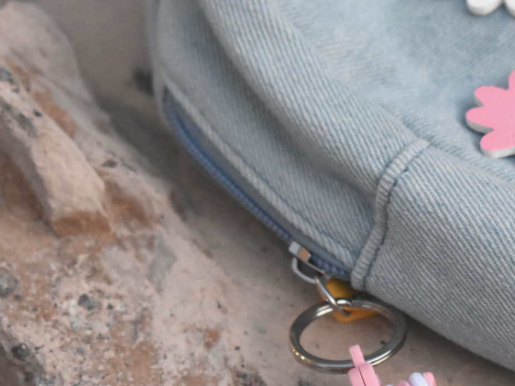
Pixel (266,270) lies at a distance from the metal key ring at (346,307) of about 35 mm.
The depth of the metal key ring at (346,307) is 293 mm.
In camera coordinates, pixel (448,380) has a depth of 290 mm.
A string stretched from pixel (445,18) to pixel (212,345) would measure 108 mm.
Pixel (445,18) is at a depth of 303 mm.
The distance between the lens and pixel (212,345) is 289 mm.
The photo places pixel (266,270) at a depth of 316 mm.
